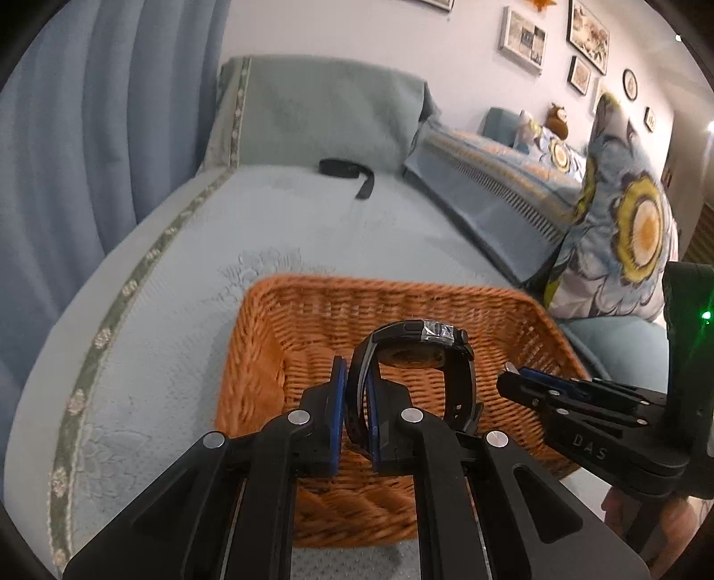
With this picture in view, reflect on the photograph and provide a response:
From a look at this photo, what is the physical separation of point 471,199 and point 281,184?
0.485 metres

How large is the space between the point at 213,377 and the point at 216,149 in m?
0.902

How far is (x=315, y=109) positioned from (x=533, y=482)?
104.7 cm

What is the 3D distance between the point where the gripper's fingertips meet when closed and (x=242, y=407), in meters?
0.069

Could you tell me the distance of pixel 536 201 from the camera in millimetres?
430

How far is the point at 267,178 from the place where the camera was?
702 mm

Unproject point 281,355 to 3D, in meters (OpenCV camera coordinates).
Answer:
(-0.062, 0.050, 0.219)

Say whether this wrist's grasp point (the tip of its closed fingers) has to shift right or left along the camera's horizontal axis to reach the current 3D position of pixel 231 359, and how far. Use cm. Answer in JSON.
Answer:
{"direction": "left", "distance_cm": 7.5}

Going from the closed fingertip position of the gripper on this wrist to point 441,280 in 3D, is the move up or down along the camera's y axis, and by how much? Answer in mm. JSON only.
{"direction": "up", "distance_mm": 55}

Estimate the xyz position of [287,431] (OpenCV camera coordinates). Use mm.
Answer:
(-20, 40, 72)

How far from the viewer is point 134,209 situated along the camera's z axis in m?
0.477

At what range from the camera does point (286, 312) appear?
0.732 ft

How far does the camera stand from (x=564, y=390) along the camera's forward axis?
137 millimetres

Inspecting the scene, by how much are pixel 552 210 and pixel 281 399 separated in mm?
521

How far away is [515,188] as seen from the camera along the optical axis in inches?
19.00

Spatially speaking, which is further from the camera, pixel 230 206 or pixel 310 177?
pixel 310 177

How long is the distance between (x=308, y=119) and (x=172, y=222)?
0.645m

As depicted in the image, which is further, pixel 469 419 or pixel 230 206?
pixel 230 206

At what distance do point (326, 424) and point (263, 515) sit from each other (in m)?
0.040

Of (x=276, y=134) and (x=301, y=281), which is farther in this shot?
(x=276, y=134)

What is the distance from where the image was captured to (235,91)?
0.709 meters

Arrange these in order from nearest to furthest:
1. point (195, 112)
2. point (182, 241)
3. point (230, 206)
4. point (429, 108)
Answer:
1. point (182, 241)
2. point (230, 206)
3. point (195, 112)
4. point (429, 108)

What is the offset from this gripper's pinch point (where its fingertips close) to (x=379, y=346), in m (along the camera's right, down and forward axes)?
(0.011, -0.012, -0.011)

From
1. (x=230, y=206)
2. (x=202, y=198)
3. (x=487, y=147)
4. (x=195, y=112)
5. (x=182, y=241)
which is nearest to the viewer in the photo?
(x=182, y=241)

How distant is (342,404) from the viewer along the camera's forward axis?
0.303 feet

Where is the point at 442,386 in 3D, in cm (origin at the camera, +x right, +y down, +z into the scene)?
(7.5, 7.9, 22.1)

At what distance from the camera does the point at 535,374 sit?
0.165 m
